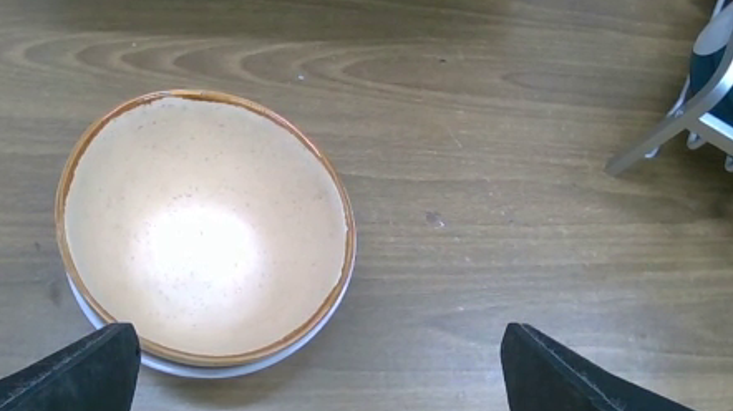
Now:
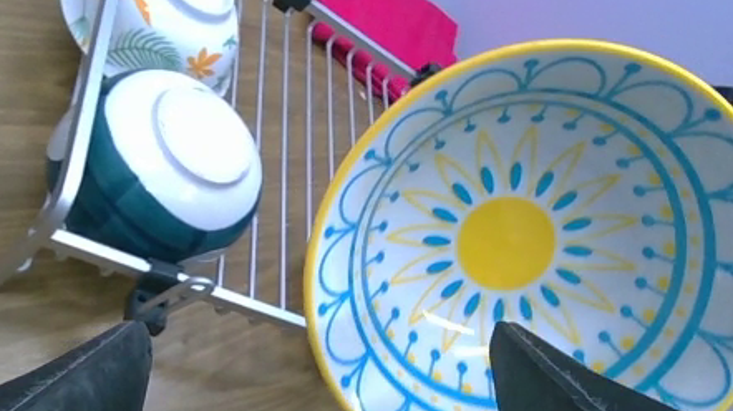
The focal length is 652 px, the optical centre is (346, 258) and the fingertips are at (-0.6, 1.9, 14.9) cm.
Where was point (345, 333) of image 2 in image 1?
out of view
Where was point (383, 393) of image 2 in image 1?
out of view
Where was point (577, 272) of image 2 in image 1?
out of view
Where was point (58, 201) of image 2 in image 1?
[718, 84]
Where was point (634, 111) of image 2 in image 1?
out of view
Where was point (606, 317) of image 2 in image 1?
out of view
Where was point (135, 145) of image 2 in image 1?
out of view
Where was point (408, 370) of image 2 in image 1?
out of view
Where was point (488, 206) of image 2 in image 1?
out of view
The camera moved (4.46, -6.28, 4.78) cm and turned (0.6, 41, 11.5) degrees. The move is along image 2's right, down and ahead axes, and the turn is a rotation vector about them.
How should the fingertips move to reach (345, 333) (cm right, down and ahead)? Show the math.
In image 1: out of view, so can't triangulate
Depth by eye ≈ 18.1 cm
Right of the camera = (x − centre x) × depth ÷ focal length = (345 − 346) × 18.1 ÷ 652 = 0.0 cm
Down from the camera = (y − centre y) × depth ÷ focal length = (333 − 258) × 18.1 ÷ 652 = 2.1 cm
From the fingertips = (right, down, depth) − fingertips = (0.0, 2.1, 18.1) − (-0.6, 1.9, 14.9) = (0.6, 0.2, 3.2) cm
Between the fingers? no
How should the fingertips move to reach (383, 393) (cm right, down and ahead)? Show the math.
In image 1: out of view, so can't triangulate
Depth by eye ≈ 18.5 cm
Right of the camera = (x − centre x) × depth ÷ focal length = (383 − 346) × 18.5 ÷ 652 = 1.0 cm
Down from the camera = (y − centre y) × depth ÷ focal length = (393 − 258) × 18.5 ÷ 652 = 3.8 cm
From the fingertips = (right, down, depth) − fingertips = (1.0, 3.8, 18.5) − (-0.6, 1.9, 14.9) = (1.6, 1.9, 3.6) cm
Between the fingers? no
